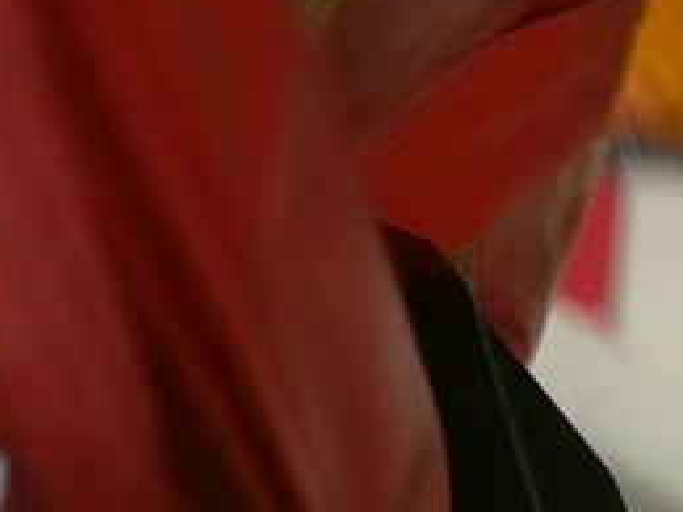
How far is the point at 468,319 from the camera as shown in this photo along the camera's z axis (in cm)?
7.9

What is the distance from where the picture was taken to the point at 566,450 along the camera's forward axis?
74 millimetres

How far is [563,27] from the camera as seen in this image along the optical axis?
112 mm

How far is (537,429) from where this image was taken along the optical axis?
0.074m
